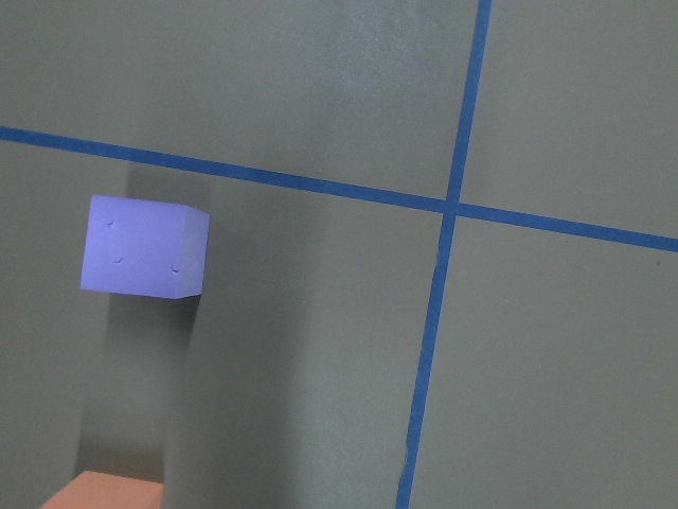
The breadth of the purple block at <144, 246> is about 8 cm.
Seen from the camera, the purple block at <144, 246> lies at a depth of 31 cm.
